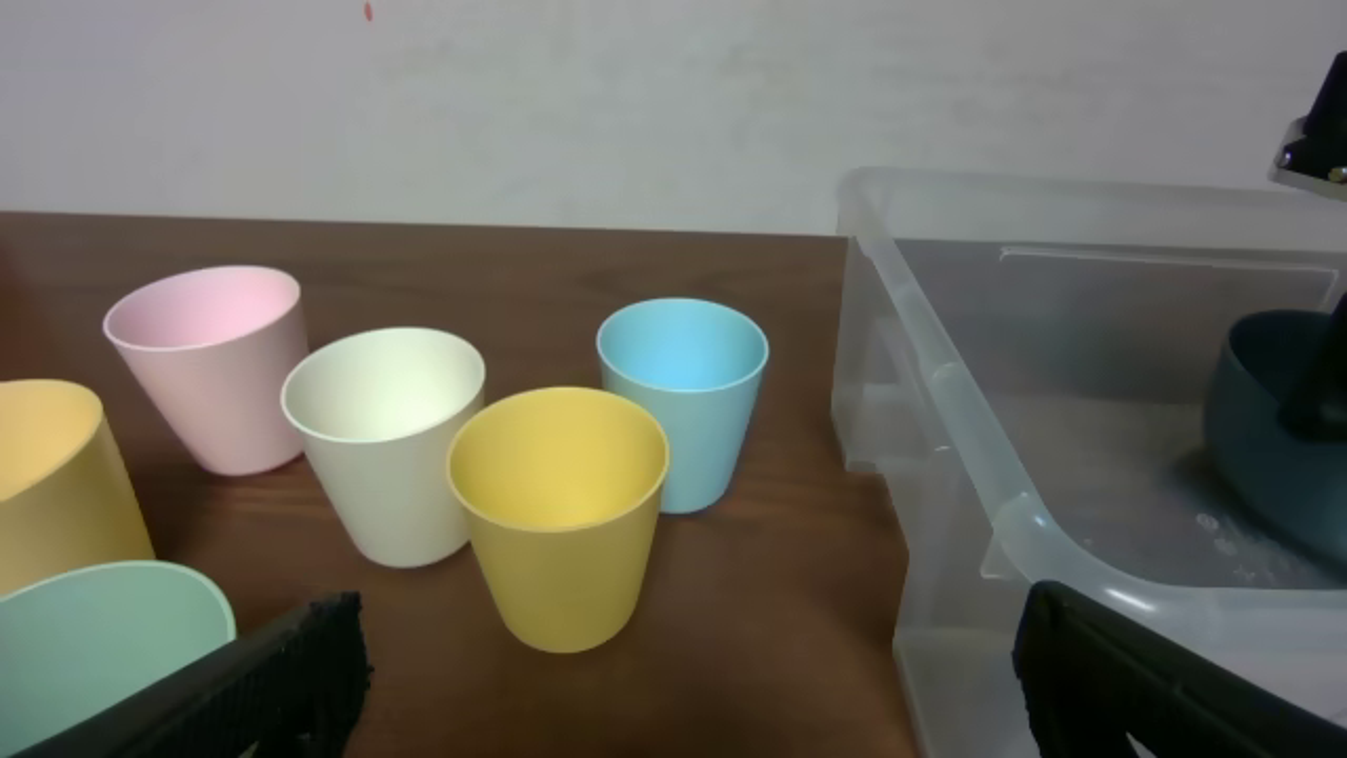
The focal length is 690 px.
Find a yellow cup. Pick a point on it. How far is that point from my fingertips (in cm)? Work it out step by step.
Where the fingertips would meet: pixel (671, 622), depth ~ 9.5 cm
Yellow cup: pixel (558, 455), depth ~ 27.9 cm
Ahead = object depth - fingertip depth = 27.9 - 9.5 = 18.4 cm
Right of the fingertips ~ -4.8 cm
Down from the fingertips ~ -0.3 cm
Straight-line distance = sqrt(ahead**2 + right**2 + down**2) = sqrt(18.4**2 + (-4.8)**2 + (-0.3)**2) = 19.0 cm
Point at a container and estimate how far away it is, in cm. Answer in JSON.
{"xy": [1044, 295], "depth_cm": 37.6}
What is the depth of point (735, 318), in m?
0.321
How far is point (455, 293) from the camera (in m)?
0.499
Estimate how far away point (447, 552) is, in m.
0.299
